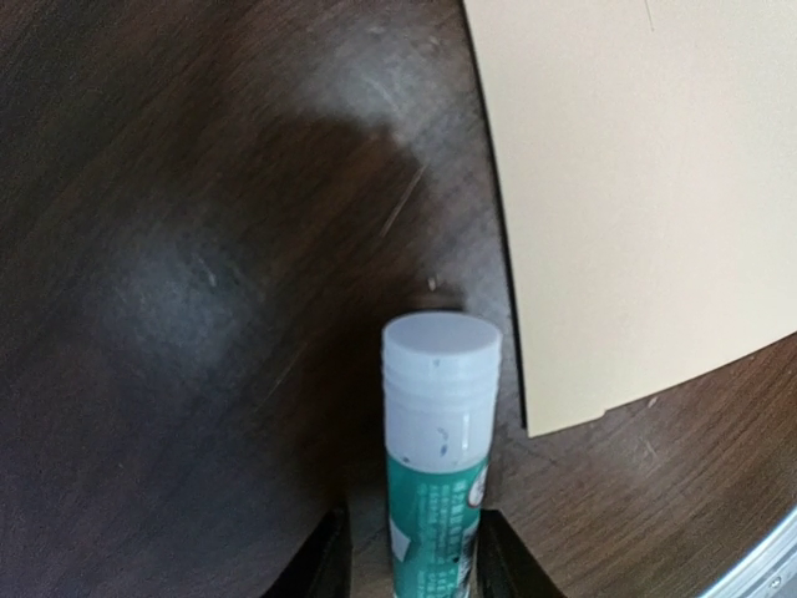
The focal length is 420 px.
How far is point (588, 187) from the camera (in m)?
0.073
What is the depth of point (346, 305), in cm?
7.7
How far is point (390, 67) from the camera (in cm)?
6.4
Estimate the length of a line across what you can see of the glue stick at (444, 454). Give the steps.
Real size ≈ 1.8 cm
Opposite edges: (386, 454), (488, 454)
Size in the image = 488 − 386 = 102 px
